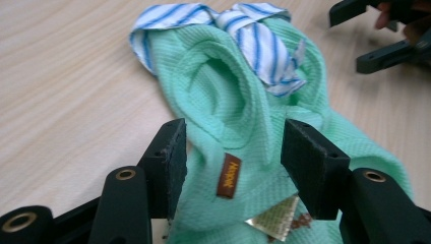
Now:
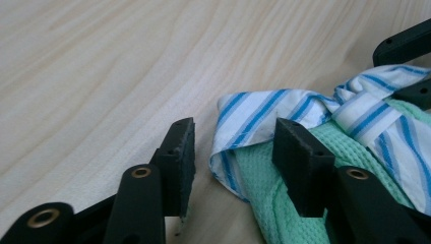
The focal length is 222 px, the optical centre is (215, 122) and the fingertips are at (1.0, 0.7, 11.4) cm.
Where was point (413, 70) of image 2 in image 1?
[274, 6]
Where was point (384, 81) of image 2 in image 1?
[258, 8]
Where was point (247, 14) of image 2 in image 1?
out of view
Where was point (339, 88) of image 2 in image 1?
[226, 10]
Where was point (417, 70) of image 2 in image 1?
[277, 7]
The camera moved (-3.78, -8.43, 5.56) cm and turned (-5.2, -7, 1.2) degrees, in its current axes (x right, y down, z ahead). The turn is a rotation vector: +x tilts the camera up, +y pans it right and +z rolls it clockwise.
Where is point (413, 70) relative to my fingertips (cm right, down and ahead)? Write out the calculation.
Match in image 1: (274, 6)
Lens distortion: small
With the camera's turn undone = (274, 6) rotated by (5.2, 7, -1.2) degrees = (306, -28)
Shift in x = 306 - 413 = -107 px
Pixels from centre = 306 - 215 = 91 px
Depth = (focal length · move right - pixels from centre · move ahead) / shift = (222 · (-3.78) - 91 · 5.56) / (-107) = (-839.16 - 505.96) / (-107) = -1345.12 / (-107) = 12.6 cm
Right of the camera ≈ 11.4 cm
Down from the camera ≈ -2.9 cm
Offset = (right, down, depth) - fingertips = (11.4, -2.9, 12.6) - (1.0, 0.7, 11.4) = (10.4, -3.6, 1.2) cm
Between the fingers? no
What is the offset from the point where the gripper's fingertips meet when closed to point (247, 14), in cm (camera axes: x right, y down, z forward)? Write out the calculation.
Match in image 1: out of view, so can't triangulate
Estimated depth ≈ 16.9 cm
Right of the camera = (x - centre x) · depth / focal length = (247 - 215) · 16.9 / 222 = 2.4 cm
Down from the camera = (y - centre y) · depth / focal length = (14 - 122) · 16.9 / 222 = -8.2 cm
Offset = (right, down, depth) - fingertips = (2.4, -8.2, 16.9) - (1.0, 0.7, 11.4) = (1.4, -8.9, 5.5) cm
Between the fingers? no
